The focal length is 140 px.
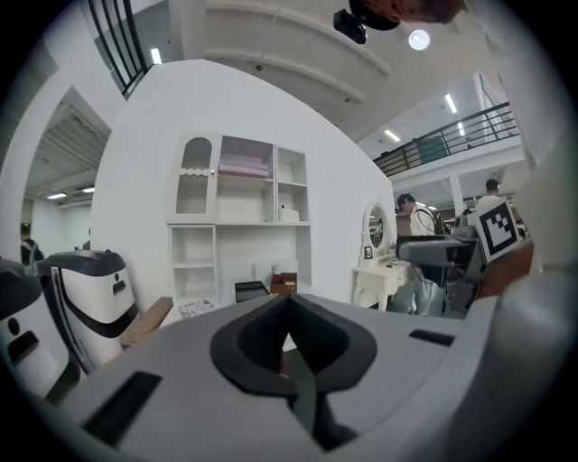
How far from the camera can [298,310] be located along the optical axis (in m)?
0.090

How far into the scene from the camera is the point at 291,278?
1.015 m

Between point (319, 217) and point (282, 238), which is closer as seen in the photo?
point (282, 238)

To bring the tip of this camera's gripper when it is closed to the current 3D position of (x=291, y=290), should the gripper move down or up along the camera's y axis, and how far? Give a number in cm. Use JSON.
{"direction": "down", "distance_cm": 39.1}

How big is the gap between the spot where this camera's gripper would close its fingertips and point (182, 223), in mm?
853

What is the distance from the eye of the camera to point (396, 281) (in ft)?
4.016

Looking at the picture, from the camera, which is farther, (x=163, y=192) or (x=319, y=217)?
(x=319, y=217)

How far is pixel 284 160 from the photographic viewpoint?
47.47 inches

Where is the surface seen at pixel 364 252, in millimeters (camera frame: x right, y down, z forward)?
(965, 303, 1584)

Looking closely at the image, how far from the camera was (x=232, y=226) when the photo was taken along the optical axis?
1077mm

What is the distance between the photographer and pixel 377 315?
0.210 ft

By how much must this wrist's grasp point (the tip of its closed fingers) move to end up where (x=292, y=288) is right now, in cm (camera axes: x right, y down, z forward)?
(2.0, 37.8, 82.0)

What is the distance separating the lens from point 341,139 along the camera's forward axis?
1.678 meters

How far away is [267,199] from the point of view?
1.090 meters

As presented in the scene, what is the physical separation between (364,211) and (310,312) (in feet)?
6.353

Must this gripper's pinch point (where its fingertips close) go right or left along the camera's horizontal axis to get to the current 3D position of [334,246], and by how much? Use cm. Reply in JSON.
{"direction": "right", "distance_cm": 49.4}

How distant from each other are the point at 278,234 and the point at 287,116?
1.389 meters

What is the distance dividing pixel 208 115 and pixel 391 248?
2.863 meters

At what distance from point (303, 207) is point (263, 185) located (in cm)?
37.7

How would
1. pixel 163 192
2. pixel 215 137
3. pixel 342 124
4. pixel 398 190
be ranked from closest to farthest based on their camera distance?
pixel 215 137
pixel 163 192
pixel 398 190
pixel 342 124

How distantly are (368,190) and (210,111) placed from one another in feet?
7.255

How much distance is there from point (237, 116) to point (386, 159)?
5.084m

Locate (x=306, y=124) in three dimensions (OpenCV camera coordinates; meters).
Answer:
(0.227, -1.287, 1.443)

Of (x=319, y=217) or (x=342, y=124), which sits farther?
(x=342, y=124)

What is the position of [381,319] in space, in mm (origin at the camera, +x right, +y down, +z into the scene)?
(52, 51, 59)

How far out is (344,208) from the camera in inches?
60.40

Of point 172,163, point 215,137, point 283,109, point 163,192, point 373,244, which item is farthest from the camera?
point 373,244
